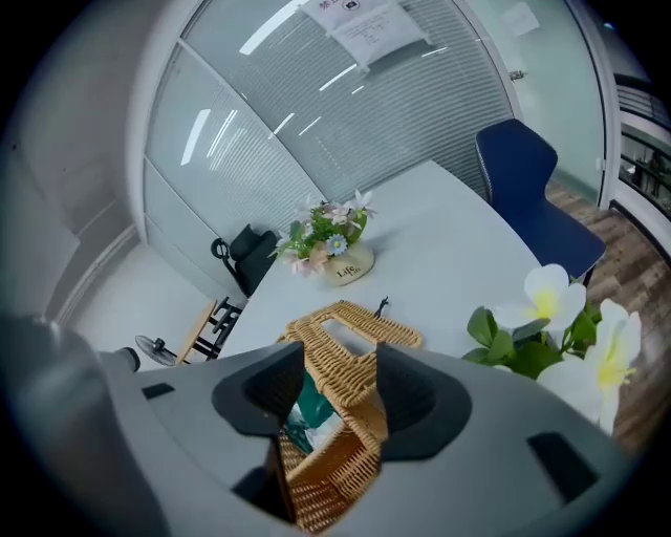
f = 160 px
Query: The spot at pixel (208, 160) or the spot at pixel (274, 333): which one is farther away from the camera?
Result: spot at pixel (208, 160)
Query: Depth comparison between the spot at pixel (330, 387) and the spot at pixel (366, 130): which is farther?
Result: spot at pixel (366, 130)
Query: Which is the more faraway one, the spot at pixel (294, 292) or the spot at pixel (395, 350)?
Result: spot at pixel (294, 292)
Query: How much distance separates the camera from the spot at pixel (406, 356) (inches)? Just the number.
Result: 3.1
Query: How far would I have to move to get from the spot at pixel (366, 130) to the spot at pixel (406, 356) in a straight line (inches)? Just the number.
Result: 33.2
